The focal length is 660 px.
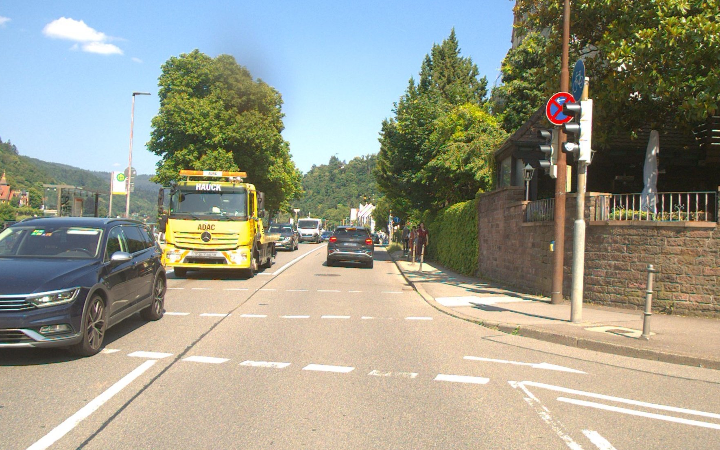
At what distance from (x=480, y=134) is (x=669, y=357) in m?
18.2

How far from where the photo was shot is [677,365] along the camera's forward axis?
7125 millimetres

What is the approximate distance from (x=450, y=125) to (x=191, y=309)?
1727 cm

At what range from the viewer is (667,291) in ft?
35.7

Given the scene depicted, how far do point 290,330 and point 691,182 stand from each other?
50.6ft

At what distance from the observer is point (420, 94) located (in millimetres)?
30922

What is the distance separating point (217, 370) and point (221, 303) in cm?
598

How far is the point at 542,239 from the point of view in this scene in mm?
14004

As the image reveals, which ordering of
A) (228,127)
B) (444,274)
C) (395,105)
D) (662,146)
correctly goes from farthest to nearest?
(228,127), (395,105), (444,274), (662,146)

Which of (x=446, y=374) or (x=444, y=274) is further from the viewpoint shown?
(x=444, y=274)

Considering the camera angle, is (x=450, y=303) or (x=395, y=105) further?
(x=395, y=105)

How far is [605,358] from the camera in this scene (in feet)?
24.5

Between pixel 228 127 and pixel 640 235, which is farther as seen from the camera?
pixel 228 127

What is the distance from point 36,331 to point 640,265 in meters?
9.29

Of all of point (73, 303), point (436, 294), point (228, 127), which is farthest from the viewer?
point (228, 127)

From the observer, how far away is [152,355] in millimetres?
7511

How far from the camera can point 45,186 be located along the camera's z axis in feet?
84.6

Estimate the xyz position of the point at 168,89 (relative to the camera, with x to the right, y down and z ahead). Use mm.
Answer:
(-18366, -12351, 62946)

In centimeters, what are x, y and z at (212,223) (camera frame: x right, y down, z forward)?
(-401, -4, 1782)

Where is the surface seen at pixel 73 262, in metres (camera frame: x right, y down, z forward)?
(-3.42, 0.43, 7.88)

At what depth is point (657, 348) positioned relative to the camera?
7477mm

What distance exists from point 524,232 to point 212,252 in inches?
325

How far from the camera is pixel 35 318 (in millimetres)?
6797
